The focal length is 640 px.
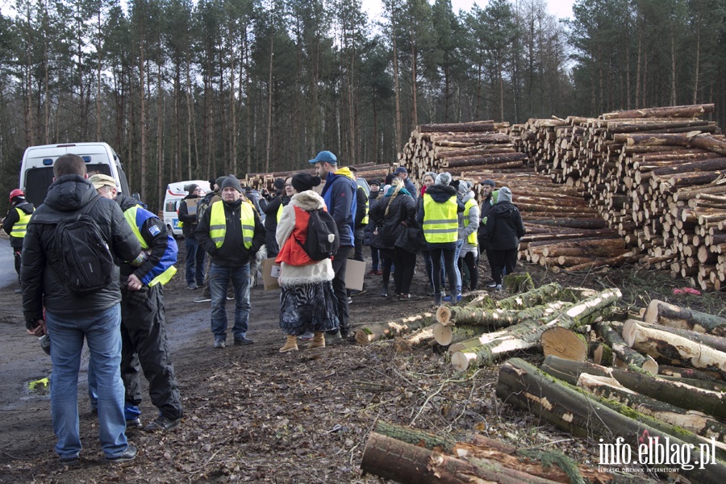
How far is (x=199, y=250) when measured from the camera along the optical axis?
42.6ft

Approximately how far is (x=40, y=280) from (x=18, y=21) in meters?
33.5

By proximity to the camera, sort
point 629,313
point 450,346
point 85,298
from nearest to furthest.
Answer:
point 85,298, point 450,346, point 629,313

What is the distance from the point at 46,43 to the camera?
1328 inches

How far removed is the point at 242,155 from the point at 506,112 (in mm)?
23008

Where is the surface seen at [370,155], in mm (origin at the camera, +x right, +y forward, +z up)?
(675, 56094, 7633)

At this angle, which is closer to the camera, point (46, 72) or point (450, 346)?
point (450, 346)

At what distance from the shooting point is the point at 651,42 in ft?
136

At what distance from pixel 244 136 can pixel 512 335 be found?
4578 centimetres

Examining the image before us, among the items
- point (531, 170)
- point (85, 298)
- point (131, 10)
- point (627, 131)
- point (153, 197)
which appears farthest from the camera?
point (153, 197)

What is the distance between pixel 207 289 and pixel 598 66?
4139 centimetres

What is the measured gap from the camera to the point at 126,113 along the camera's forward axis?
132 feet

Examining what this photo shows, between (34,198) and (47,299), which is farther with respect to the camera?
(34,198)

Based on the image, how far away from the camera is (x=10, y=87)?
39875mm

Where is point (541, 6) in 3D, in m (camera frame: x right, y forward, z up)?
(16.74, 59.72, 22.11)

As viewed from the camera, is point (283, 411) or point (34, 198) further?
point (34, 198)

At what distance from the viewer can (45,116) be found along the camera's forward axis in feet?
115

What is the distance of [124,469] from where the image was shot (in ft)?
14.5

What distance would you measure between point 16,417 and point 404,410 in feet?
11.6

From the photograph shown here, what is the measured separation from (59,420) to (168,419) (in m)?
0.93

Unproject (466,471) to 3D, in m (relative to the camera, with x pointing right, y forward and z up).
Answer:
(0.56, 3.41, -1.23)

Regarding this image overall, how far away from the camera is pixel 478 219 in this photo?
11312 mm

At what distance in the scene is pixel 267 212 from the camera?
37.5ft
